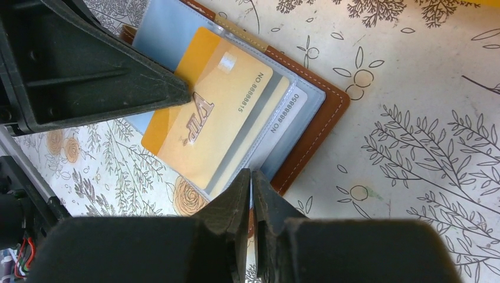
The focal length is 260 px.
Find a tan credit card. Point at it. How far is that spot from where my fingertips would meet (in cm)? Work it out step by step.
Where the fingertips would meet: pixel (251, 175), depth ≈ 14.9 cm
Tan credit card: pixel (193, 129), depth ≈ 15.6 cm
Forward = object depth - fingertip depth = 15.6 - 14.9 = 0.7 cm
Right of the fingertips ≈ -3.5 cm
Down from the fingertips ≈ -2.7 cm
Total distance = sqrt(forward^2 + right^2 + down^2) = sqrt(0.7^2 + (-3.5)^2 + (-2.7)^2) = 4.5 cm
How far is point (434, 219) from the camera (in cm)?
11.4
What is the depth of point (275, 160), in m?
0.142
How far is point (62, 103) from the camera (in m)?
0.140
